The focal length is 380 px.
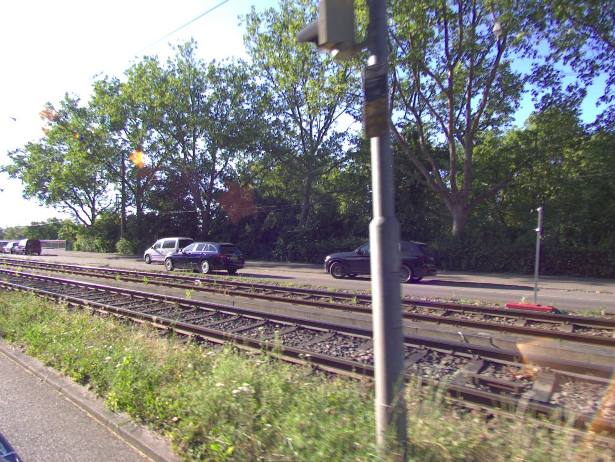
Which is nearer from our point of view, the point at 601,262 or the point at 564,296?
the point at 564,296

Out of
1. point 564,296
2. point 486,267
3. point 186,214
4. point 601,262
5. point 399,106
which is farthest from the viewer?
point 186,214

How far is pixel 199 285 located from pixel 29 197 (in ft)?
117

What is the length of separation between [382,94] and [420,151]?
23.0m

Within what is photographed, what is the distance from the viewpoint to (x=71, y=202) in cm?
4618

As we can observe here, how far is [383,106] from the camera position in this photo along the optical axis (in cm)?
220

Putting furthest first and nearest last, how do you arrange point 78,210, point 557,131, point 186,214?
point 78,210
point 186,214
point 557,131

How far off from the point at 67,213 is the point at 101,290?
1690 inches

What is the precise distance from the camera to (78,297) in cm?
1021

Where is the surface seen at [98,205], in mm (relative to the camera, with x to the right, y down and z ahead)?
(-24978, -2934, 44239)

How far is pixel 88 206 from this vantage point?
156 ft

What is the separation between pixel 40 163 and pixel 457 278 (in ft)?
138

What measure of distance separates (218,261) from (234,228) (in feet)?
47.3

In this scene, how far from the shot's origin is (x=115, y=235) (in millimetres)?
44576

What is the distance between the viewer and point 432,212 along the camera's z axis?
25.9 m

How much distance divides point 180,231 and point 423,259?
2432 centimetres

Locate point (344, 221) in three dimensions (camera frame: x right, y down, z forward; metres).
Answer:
(2.64, -0.68, 27.68)

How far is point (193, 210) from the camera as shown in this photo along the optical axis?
32.6 metres

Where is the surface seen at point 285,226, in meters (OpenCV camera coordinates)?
(-1.68, -0.33, 28.11)

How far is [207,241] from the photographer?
3192cm

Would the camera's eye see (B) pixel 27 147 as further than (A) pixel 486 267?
Yes

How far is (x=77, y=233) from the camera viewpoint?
48.2m

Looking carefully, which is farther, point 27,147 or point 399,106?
point 27,147
